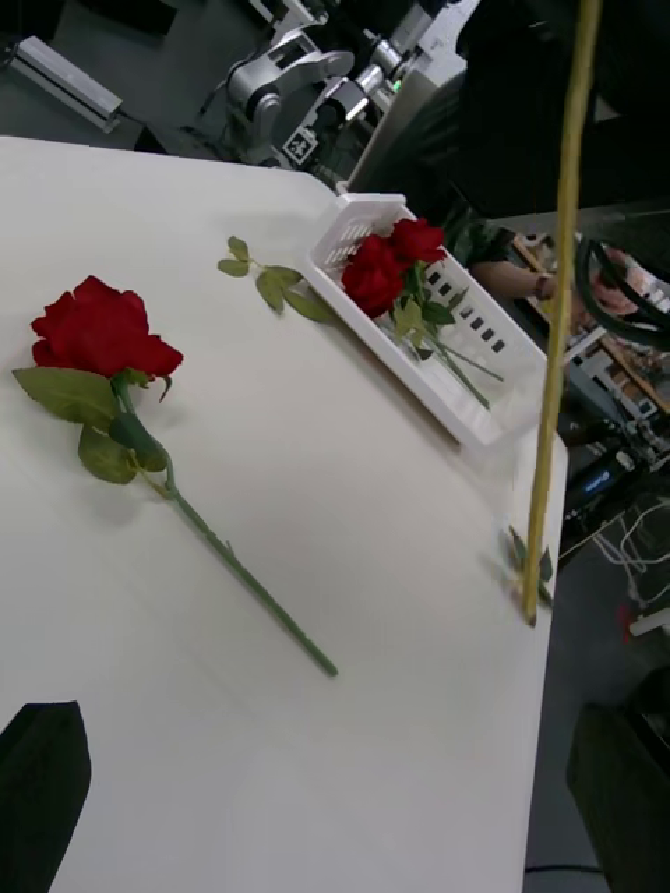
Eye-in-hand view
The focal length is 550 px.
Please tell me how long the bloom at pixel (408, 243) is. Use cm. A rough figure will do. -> 8 centimeters
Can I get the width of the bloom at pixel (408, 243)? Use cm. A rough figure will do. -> 5 centimeters
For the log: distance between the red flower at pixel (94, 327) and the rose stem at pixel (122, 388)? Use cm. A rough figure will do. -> 4 centimeters
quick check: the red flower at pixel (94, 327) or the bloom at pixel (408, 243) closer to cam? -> the red flower
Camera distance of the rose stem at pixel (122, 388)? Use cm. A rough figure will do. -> 36 centimeters
